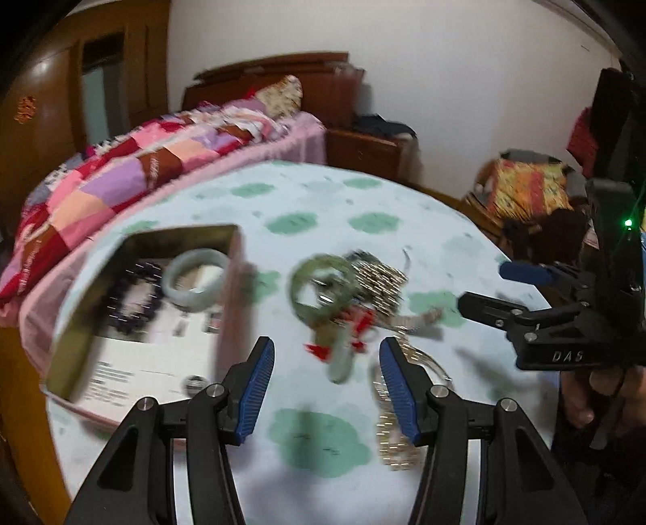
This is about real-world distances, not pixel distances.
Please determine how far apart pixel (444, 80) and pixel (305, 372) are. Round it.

roughly 194 centimetres

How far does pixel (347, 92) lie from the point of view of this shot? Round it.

roughly 135 centimetres

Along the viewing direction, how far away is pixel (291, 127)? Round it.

roughly 135 centimetres

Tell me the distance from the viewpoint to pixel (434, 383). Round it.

roughly 16 centimetres

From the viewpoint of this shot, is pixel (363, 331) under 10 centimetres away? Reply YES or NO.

NO

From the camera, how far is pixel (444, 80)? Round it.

roughly 116 centimetres

